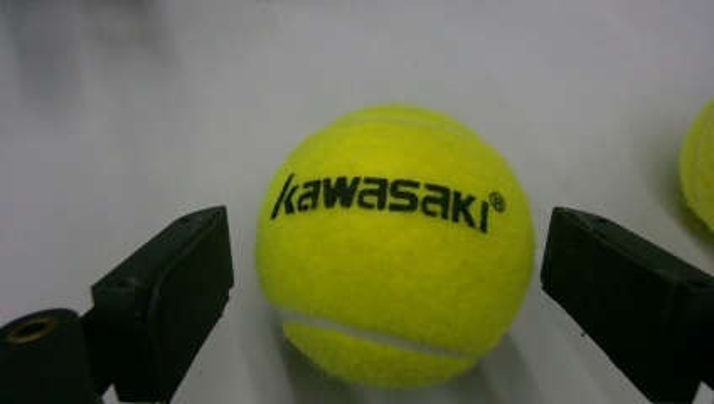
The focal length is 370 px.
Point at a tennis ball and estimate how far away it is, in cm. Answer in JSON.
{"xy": [394, 246], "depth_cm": 6.2}
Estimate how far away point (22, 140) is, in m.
0.153
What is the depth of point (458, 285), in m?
0.063
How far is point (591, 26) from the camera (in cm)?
16.8
